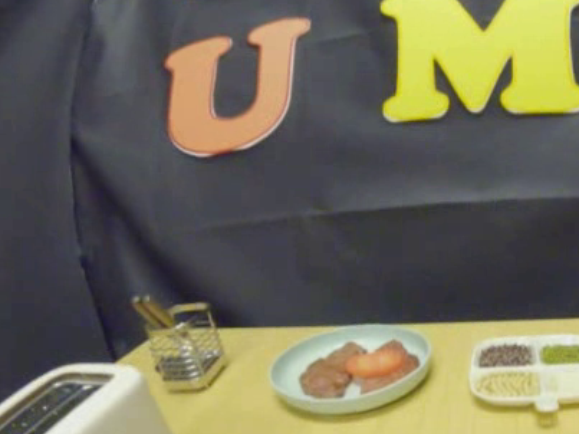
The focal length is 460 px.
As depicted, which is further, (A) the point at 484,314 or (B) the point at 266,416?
(A) the point at 484,314

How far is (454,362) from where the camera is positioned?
52.3 cm

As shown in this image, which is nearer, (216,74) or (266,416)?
(266,416)

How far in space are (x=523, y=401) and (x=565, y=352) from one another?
0.425ft

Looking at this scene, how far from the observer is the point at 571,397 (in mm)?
361

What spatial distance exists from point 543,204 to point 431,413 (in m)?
0.480

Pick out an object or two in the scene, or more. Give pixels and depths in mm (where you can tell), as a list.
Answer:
- divided dish [540, 370]: 429 mm
- wire holder [186, 342]

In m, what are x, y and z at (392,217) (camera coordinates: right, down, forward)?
(0.181, 0.003, 0.799)

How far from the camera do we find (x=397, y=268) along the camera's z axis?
799mm

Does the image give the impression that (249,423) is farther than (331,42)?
No

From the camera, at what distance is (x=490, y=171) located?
2.413 feet

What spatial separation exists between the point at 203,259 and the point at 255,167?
225 millimetres

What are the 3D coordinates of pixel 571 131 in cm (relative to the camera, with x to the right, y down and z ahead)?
(45.3, -19.0, 68.0)

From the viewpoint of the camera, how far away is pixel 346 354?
58.8cm

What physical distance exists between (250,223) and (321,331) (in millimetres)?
283

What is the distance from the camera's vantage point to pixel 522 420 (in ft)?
1.185

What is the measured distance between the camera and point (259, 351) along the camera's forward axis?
69.3 centimetres

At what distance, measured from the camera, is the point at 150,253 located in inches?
38.80
